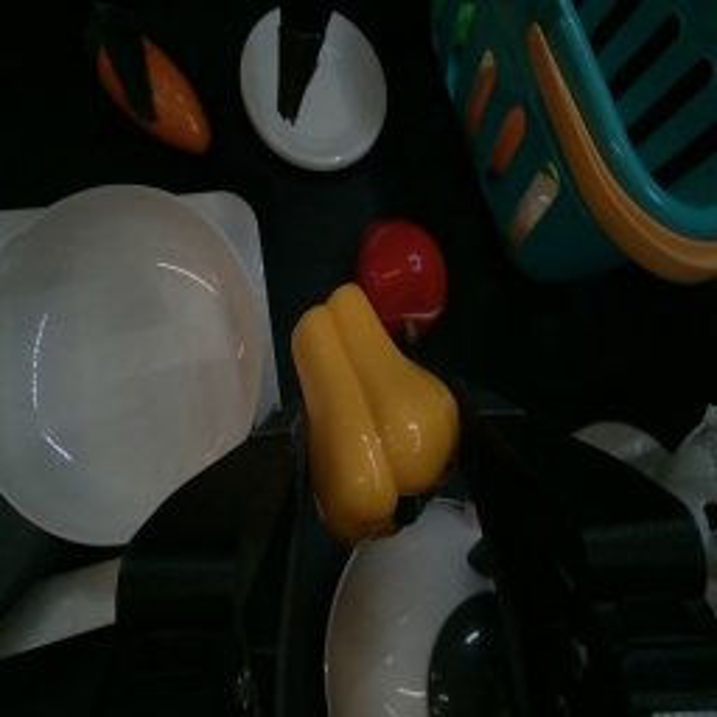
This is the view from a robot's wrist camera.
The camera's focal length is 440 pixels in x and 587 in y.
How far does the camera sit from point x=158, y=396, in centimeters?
20.1 cm
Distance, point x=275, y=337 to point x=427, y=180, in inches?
5.4 in
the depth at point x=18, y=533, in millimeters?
167 mm
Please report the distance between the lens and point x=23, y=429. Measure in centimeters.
17.8 cm
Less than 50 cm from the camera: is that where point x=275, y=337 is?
yes
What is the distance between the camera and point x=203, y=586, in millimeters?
70 mm
